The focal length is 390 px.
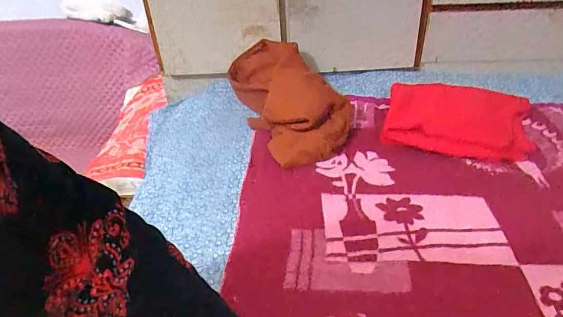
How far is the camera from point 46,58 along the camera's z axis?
56.72 inches

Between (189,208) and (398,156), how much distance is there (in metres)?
0.442

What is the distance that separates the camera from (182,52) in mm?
1072

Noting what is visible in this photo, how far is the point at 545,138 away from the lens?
2.794ft

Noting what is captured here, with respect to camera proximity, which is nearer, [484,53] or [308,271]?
[308,271]

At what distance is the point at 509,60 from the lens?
1.029 meters

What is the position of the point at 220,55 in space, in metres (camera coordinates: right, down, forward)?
(-0.171, -0.286, 1.091)

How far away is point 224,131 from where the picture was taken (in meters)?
0.943

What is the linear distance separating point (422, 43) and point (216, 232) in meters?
0.757

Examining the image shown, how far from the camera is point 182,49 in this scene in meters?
1.063

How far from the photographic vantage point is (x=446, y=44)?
3.366ft

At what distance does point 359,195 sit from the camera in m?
0.744

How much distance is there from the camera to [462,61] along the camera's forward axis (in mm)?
1051

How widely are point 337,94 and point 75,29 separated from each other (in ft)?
3.244

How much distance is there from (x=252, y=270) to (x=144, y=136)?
0.666m

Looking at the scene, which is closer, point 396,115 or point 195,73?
point 396,115

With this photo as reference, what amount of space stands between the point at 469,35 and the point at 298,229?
2.347 ft

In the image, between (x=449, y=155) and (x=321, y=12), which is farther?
(x=321, y=12)

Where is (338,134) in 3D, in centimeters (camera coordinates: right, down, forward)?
(12.8, -5.5, 87.9)

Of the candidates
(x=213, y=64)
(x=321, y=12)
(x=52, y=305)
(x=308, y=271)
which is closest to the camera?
(x=52, y=305)

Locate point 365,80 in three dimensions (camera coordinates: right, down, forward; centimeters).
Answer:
(22.3, -20.5, 103.3)

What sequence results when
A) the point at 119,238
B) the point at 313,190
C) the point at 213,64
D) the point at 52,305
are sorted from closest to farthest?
1. the point at 52,305
2. the point at 119,238
3. the point at 313,190
4. the point at 213,64

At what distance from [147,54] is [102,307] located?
1.296 metres
